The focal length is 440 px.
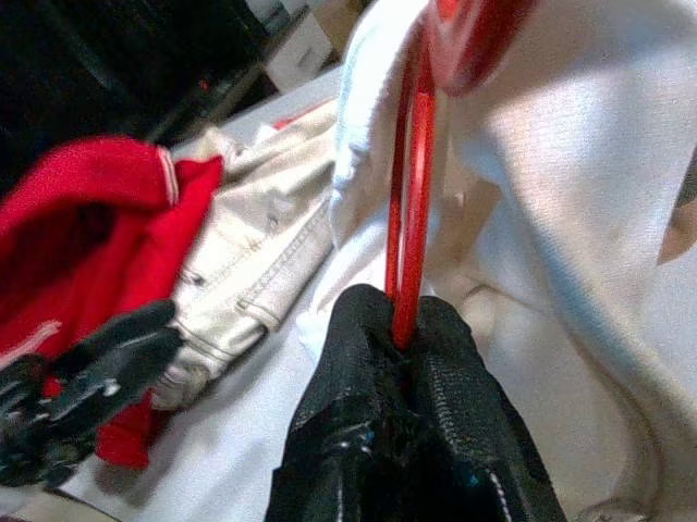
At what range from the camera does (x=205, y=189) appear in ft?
1.402

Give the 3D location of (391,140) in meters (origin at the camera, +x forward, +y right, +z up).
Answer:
(0.095, 0.009, 0.025)

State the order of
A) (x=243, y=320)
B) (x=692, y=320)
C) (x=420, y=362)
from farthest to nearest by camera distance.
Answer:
1. (x=243, y=320)
2. (x=692, y=320)
3. (x=420, y=362)

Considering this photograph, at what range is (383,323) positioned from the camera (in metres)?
0.078

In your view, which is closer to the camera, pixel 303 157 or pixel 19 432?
pixel 19 432

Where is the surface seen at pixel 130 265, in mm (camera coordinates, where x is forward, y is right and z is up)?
(400, -197, -7)

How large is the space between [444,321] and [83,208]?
0.422 metres

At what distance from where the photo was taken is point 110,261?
0.408 metres

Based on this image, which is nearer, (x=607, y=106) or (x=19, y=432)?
(x=607, y=106)

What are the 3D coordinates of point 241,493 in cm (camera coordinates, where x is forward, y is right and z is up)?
(26.6, -6.4, -14.2)

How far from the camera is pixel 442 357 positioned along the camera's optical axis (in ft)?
0.226

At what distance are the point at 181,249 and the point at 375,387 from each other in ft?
1.175

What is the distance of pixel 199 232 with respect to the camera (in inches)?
15.92

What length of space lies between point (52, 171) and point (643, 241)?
43.7 cm

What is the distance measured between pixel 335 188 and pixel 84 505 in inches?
13.91

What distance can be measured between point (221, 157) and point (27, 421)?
32.0cm

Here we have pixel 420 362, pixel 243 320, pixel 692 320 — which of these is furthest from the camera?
pixel 243 320

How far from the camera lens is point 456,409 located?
0.060 m

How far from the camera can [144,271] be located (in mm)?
376

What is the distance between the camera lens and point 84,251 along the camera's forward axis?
0.408m

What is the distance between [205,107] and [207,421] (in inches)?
34.54

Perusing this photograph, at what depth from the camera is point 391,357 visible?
0.072 meters
